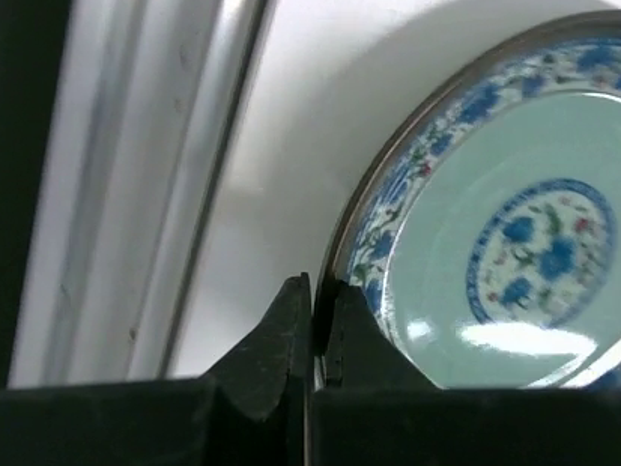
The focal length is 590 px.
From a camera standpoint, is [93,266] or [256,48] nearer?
[256,48]

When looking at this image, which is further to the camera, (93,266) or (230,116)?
(93,266)

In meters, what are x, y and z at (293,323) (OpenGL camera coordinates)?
(-0.003, -0.017, -0.113)

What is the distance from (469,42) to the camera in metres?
0.151

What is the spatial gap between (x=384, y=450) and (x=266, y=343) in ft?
0.235

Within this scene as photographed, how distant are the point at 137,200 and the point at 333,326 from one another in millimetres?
81

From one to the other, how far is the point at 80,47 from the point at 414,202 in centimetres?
9.6

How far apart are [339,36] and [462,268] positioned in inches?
2.97

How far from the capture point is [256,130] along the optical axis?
15.5cm

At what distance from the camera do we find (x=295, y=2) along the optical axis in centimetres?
14.3

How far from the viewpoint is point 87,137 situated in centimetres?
16.8

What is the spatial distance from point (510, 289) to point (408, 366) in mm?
101

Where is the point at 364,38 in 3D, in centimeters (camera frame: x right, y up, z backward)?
(1.4, 4.9, -14.8)

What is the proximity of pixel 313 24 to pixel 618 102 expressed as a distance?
0.090 metres

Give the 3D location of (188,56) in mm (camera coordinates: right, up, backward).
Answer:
(-30, 45, -151)

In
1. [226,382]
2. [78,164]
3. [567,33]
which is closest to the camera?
[226,382]

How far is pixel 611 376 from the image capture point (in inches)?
7.74

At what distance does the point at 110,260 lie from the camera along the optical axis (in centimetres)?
17.6

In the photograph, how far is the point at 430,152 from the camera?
0.155 metres

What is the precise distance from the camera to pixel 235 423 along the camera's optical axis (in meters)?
0.043

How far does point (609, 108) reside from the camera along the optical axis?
0.526ft

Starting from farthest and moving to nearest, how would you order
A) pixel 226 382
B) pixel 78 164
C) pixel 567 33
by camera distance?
1. pixel 78 164
2. pixel 567 33
3. pixel 226 382
